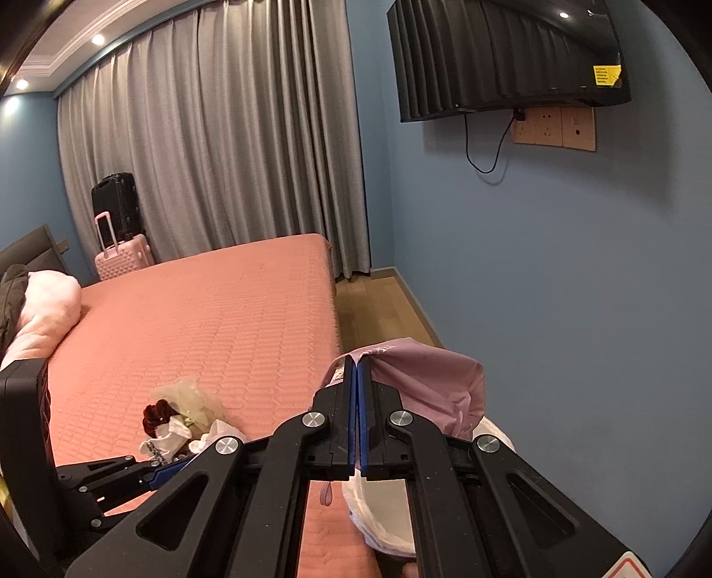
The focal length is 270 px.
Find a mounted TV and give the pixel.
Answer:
[503, 58]

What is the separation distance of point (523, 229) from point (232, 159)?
5.229ft

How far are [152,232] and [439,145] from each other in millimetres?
1886

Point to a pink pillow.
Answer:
[40,311]

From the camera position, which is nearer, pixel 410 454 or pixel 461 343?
pixel 410 454

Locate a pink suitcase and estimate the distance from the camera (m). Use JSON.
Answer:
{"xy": [123, 258], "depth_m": 1.342}

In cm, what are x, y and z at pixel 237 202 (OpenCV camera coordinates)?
(-76.1, -61.8, 156.4)

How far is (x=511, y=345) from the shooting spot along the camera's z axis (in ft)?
2.261

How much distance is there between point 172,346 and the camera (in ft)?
2.063

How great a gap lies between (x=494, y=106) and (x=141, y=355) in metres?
1.107

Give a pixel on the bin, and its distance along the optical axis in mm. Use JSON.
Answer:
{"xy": [383, 520], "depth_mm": 255}

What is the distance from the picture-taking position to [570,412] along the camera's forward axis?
447 millimetres

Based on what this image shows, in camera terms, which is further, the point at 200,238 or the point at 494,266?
the point at 200,238

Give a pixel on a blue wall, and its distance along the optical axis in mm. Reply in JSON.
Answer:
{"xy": [556, 289], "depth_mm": 484}

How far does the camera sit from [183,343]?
63.8cm

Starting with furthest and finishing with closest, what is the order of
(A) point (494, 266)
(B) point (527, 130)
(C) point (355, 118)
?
(C) point (355, 118)
(A) point (494, 266)
(B) point (527, 130)

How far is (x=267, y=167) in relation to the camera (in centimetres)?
148.0

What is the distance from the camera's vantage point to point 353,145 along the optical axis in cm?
150.7

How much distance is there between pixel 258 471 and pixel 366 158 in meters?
1.761

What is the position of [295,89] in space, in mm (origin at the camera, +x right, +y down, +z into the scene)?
(-368, -1260, 1271)

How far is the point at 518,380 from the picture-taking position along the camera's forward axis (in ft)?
2.154

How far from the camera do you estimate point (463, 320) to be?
98.2cm

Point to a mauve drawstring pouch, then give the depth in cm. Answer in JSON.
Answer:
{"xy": [438, 378], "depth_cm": 14.2}
